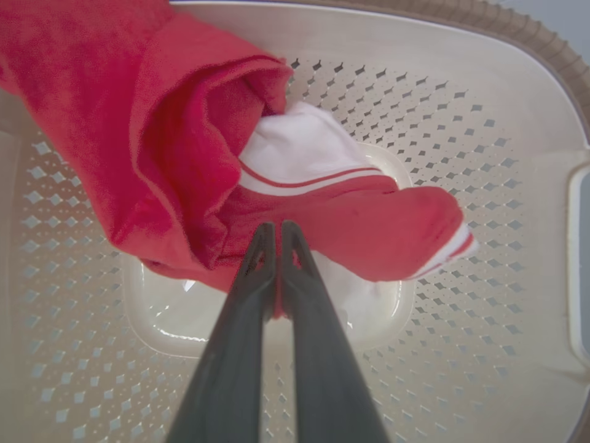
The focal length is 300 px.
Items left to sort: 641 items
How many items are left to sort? 641 items
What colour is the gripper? Dark grey
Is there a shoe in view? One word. No
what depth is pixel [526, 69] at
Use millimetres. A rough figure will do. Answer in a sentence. Relative to the camera, pixel [526, 69] sits at a depth of 150 mm.
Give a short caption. A gripper reaches over a pale laundry basket holding red and white cloth items.
